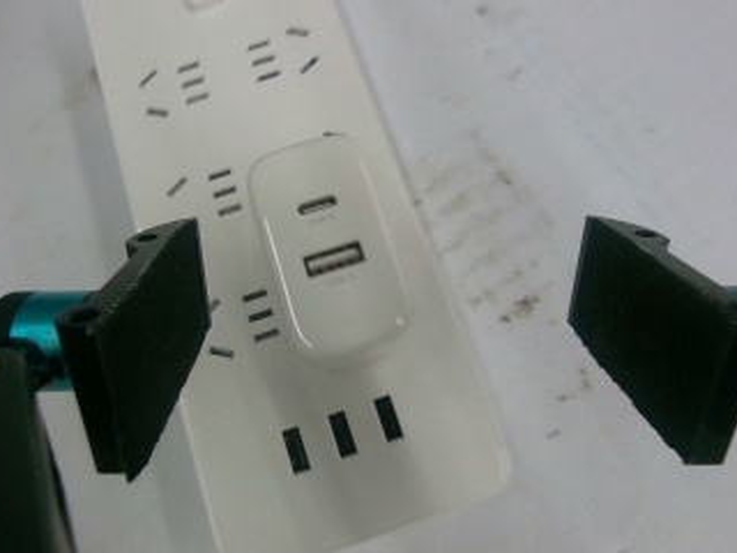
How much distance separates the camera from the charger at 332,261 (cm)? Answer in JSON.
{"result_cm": 15.4}
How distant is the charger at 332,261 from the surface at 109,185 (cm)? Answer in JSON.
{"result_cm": 10.2}
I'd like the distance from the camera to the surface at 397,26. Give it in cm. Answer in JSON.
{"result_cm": 20.8}
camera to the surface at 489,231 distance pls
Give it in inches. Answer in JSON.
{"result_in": 7.4}
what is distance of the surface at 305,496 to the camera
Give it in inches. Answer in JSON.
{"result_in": 5.5}
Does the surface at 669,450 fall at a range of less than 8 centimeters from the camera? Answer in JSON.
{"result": false}
